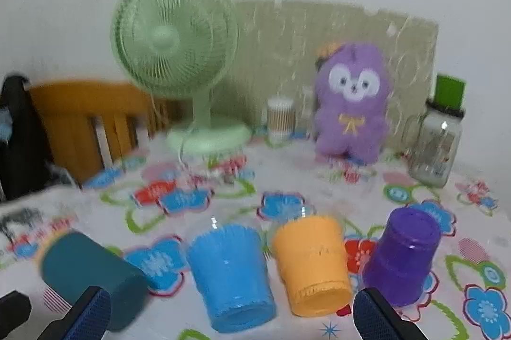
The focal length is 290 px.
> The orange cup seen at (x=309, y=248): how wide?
5.8 centimetres
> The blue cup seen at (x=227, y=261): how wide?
5.8 centimetres
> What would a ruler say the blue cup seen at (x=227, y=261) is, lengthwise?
8.7 centimetres
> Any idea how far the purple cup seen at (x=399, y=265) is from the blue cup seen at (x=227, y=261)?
14.7 centimetres
